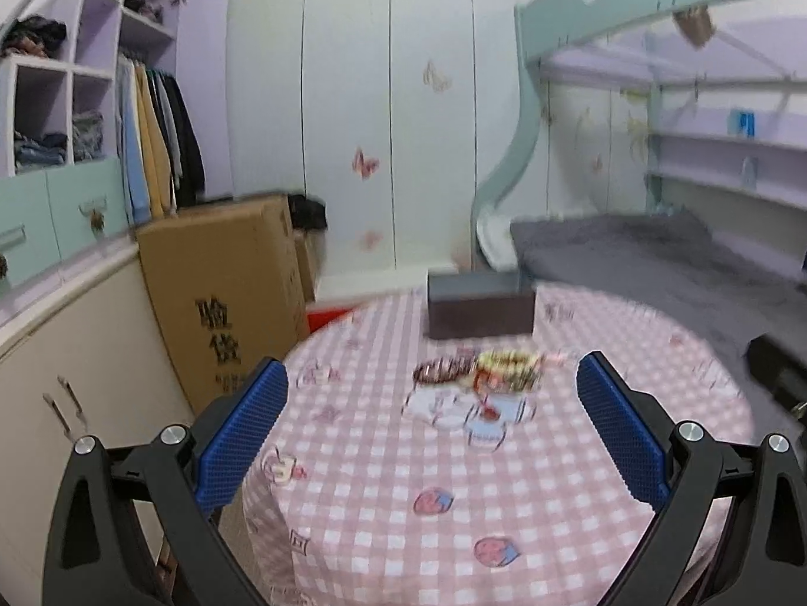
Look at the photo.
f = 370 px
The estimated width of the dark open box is 140 mm.
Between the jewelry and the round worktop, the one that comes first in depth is the round worktop.
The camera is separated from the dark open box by 458 mm.
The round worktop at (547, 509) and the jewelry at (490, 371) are 180 mm apart.
